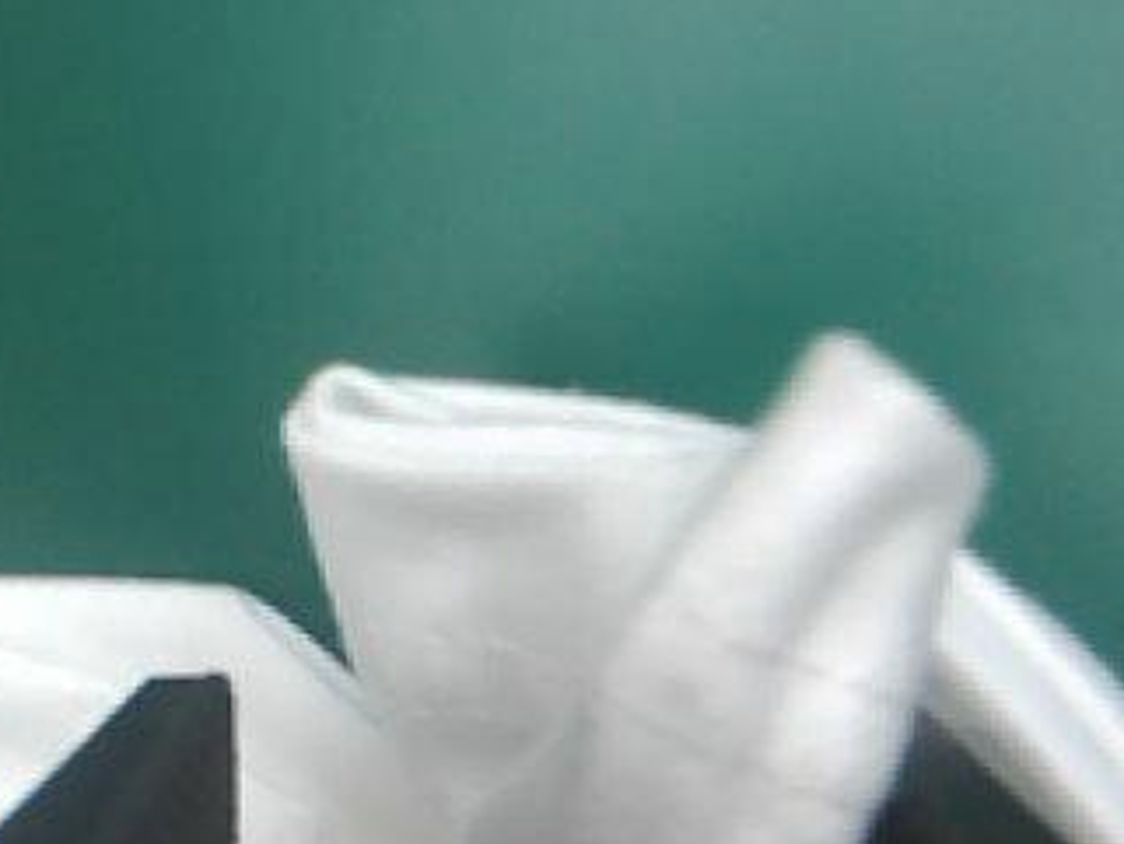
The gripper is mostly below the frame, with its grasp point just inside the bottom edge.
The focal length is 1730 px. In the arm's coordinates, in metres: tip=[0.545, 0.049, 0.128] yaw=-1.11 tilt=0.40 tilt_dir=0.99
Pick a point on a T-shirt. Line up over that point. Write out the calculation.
T-shirt: pixel (579, 541)
Spot straight below the gripper: (523, 804)
Offset right in the image: about 0.002 m
Offset up in the image: about 0.018 m
Image right, in the arm's axes = (cos(yaw), sin(yaw)) = (cos(-1.11), sin(-1.11)) = (0.445, -0.896)
Image up, in the arm's axes = (-sin(yaw), cos(yaw)) = (0.896, 0.445)
Move = offset right * image right + offset up * image up = 0.002 * (0.445, -0.896) + 0.018 * (0.896, 0.445) = (0.017, 0.006) m
New position = tip + move = (0.545, 0.049) + (0.017, 0.006) = (0.562, 0.055) m
Length of the move = sqrt(0.017^2 + 0.006^2) = 0.018 m
Lined up to begin with (within 0.02 m)? 0.018 < 0.02, so yes
